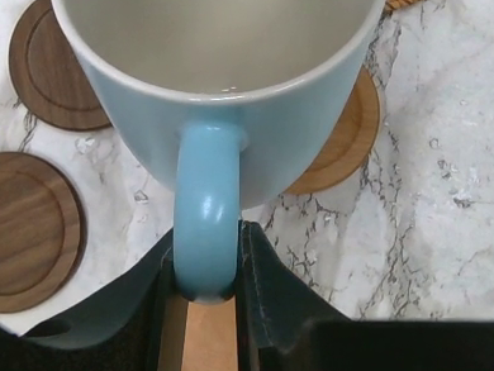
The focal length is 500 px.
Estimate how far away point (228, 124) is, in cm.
11.0
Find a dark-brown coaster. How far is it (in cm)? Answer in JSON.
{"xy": [50, 82], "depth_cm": 28.3}
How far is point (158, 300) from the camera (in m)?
0.089
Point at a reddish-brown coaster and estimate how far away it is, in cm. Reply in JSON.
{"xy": [8, 222], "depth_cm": 27.7}
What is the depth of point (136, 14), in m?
0.152
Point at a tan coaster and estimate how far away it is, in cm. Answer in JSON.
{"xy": [348, 146], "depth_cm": 27.0}
